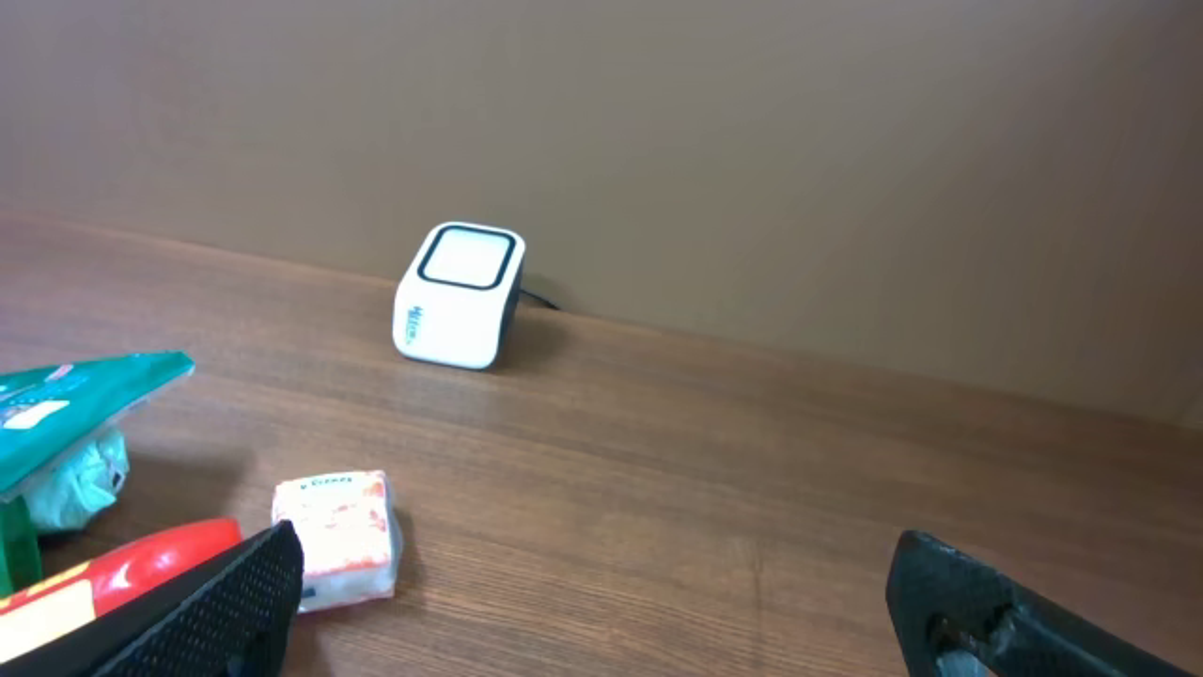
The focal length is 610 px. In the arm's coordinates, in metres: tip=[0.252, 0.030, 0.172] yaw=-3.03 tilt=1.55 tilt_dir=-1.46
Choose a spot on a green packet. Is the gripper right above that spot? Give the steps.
Green packet: pixel (64, 401)
Spot straight below the gripper: below the image
Error right in the image: about -0.238 m
Error up in the image: about 0.174 m
Image right, in the arm's axes = (cos(yaw), sin(yaw)) = (cos(-3.03), sin(-3.03)) = (-0.994, -0.111)
Image up, in the arm's axes = (-sin(yaw), cos(yaw)) = (0.111, -0.994)
Move = error right * image right + error up * image up = -0.238 * (-0.994, -0.111) + 0.174 * (0.111, -0.994) = (0.256, -0.147) m
Goal = tip + move = (0.252, 0.030) + (0.256, -0.147) = (0.508, -0.117) m
Distance to move = sqrt(0.256^2 + (-0.147)^2) = 0.295 m
Lined up (within 0.02 m)? 0.295 >= 0.02, so no
